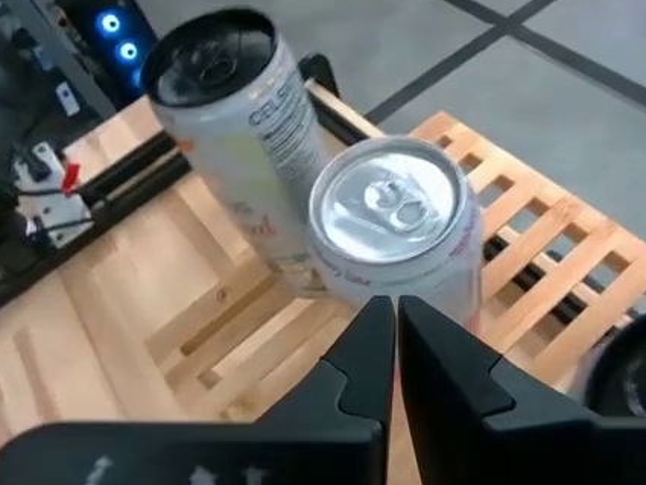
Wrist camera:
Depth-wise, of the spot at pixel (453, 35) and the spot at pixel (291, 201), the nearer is the spot at pixel (291, 201).
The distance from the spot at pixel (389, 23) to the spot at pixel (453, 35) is 28.8 cm.
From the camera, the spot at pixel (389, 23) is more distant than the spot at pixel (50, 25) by 56.3 cm.
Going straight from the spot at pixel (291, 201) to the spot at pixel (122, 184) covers 47.9 cm.
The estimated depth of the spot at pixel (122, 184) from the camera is 62.9 cm.
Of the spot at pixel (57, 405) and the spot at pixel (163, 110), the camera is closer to the spot at pixel (163, 110).
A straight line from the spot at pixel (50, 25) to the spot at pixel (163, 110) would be 157.4 cm long.
